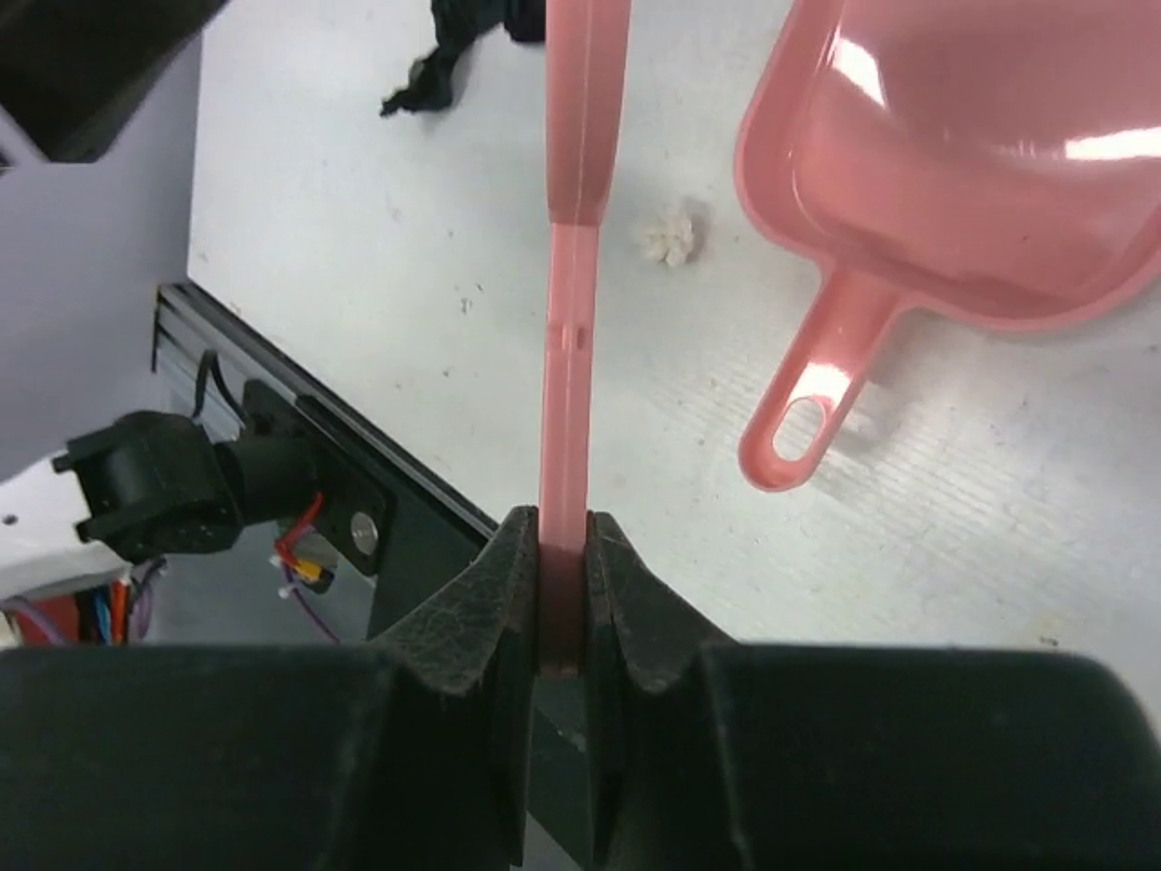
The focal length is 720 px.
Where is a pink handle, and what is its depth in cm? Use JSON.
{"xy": [840, 336], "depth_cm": 24.3}
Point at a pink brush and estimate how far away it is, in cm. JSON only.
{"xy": [586, 28], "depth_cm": 10.2}
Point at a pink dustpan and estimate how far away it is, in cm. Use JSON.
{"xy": [953, 153], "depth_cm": 24.1}
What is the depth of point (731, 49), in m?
0.287
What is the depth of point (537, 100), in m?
0.355
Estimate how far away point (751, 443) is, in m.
0.257
